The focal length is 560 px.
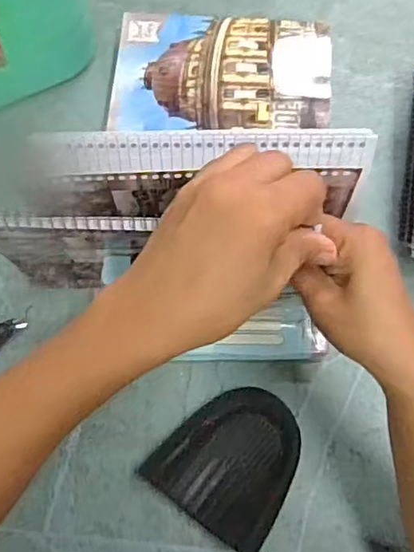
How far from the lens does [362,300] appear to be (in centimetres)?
30.4

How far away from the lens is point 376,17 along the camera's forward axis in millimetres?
592

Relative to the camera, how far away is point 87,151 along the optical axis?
33.3 centimetres

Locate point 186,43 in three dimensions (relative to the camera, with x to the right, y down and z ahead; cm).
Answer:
(-2.0, -22.0, 54.0)

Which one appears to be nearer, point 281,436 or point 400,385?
point 400,385

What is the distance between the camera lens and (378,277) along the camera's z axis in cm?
30.5

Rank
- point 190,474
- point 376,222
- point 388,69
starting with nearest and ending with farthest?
point 190,474, point 376,222, point 388,69

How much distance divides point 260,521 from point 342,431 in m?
0.10

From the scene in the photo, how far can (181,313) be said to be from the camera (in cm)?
24.8

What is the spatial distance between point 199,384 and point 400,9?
1.450 ft

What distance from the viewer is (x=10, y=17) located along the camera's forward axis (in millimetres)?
464

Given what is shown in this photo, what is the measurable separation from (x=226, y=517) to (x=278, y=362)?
12.5cm

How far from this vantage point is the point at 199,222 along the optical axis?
24.6 centimetres

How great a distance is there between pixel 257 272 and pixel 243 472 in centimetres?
22.5

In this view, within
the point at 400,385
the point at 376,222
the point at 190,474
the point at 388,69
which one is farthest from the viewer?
the point at 388,69

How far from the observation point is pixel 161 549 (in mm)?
417

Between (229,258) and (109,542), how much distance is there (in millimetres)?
284

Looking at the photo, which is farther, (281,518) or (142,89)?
(142,89)

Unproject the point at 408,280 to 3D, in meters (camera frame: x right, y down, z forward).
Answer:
(0.172, 0.004, 0.487)

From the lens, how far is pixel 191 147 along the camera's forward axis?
0.33 meters

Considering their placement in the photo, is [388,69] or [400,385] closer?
[400,385]

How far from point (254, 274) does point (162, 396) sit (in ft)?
0.74

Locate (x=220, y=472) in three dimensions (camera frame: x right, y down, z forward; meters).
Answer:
(0.010, 0.149, 0.421)
